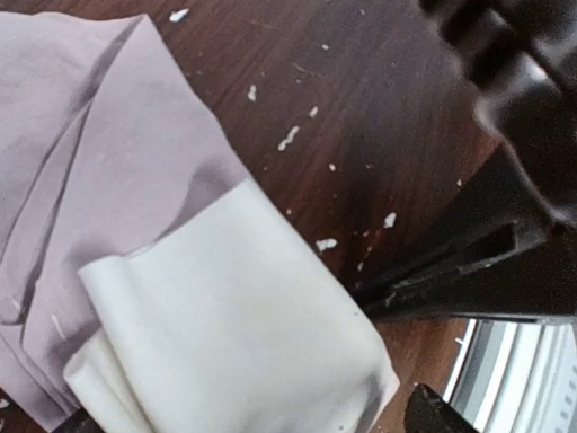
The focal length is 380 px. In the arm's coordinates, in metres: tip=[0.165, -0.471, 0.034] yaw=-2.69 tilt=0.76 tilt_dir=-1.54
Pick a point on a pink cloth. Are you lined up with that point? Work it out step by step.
Pink cloth: pixel (16, 131)
Where the gripper would land, going straight down: (264, 408)
Error right in the picture ~ -0.076 m
Error up in the picture ~ 0.076 m
Picture right, in the arm's axes = (cos(yaw), sin(yaw)) = (cos(-2.69), sin(-2.69)) = (-0.900, -0.436)
Picture up, in the arm's axes = (-sin(yaw), cos(yaw)) = (0.436, -0.900)
Move = error right * picture right + error up * picture up = -0.076 * (-0.900, -0.436) + 0.076 * (0.436, -0.900) = (0.102, -0.035) m
Goal = tip + move = (0.165, -0.471) + (0.102, -0.035) = (0.267, -0.506) m
Distance to move = sqrt(0.102**2 + (-0.035)**2) = 0.108 m
Lined up (within 0.02 m)? 0.108 >= 0.02, so no
